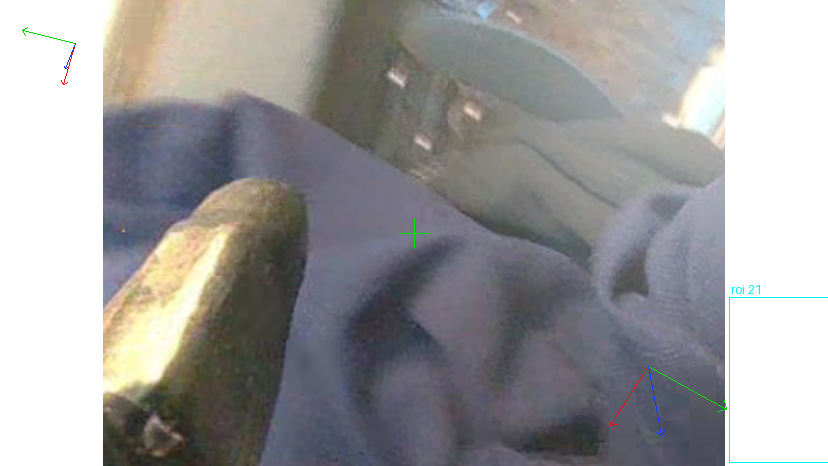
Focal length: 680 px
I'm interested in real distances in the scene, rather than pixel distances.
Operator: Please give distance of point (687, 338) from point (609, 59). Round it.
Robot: Estimated: 44 centimetres.
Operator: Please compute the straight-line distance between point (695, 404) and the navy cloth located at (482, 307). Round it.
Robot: My estimate is 5 centimetres.
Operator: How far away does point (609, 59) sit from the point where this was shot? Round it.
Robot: Roughly 49 centimetres from the viewpoint.
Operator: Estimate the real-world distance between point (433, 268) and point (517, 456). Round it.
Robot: Around 4 centimetres.
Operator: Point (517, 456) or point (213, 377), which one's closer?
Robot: Point (213, 377) is the nearer one.
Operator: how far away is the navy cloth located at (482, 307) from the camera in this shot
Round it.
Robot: Roughly 13 centimetres from the viewpoint.
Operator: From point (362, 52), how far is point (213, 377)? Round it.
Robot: Around 25 centimetres.
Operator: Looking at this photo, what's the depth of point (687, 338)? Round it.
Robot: Approximately 9 centimetres.
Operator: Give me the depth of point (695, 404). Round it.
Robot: Close to 9 centimetres.
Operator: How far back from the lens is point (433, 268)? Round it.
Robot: It's about 13 centimetres away.
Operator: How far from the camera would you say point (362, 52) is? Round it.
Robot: I'd say 29 centimetres.
